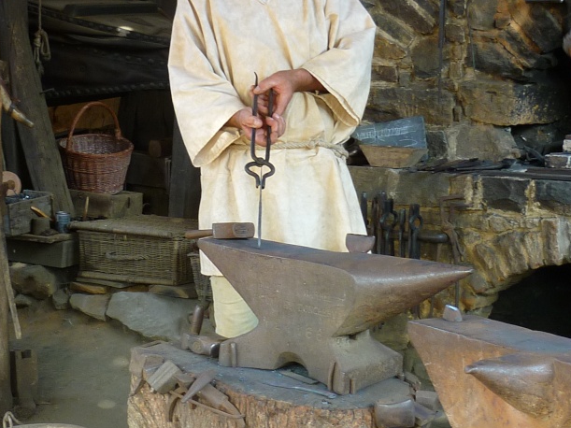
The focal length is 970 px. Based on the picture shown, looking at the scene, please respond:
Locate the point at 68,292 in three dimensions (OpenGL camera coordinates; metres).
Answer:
(-1.29, -0.47, -5.77)

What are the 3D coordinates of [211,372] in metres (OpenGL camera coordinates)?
(-0.20, -0.42, -2.59)

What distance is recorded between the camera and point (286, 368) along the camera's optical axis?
105 inches

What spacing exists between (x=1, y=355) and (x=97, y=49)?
2.67 m

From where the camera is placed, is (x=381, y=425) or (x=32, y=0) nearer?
(x=381, y=425)

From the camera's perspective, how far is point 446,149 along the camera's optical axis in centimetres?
488

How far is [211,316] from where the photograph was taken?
5.39 m

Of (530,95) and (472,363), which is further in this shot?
(530,95)

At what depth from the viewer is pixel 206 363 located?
2757 millimetres

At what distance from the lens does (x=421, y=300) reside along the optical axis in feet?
8.04

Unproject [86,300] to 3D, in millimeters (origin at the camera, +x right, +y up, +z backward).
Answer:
(-1148, -499, -5613)

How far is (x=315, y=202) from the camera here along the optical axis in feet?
9.87

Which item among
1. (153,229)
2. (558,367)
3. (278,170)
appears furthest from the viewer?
(153,229)

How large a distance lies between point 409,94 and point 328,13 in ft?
6.50

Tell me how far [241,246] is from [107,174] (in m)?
3.61

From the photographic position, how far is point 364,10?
3.09 m

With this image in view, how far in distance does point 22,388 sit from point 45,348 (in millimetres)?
874

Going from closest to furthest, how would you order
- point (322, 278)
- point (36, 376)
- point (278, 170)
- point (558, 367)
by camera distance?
1. point (558, 367)
2. point (322, 278)
3. point (278, 170)
4. point (36, 376)

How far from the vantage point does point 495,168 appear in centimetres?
459

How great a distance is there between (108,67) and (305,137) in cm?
362

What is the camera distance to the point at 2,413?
4200 mm

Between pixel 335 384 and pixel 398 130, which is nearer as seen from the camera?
pixel 335 384

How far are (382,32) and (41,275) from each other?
7.95 ft
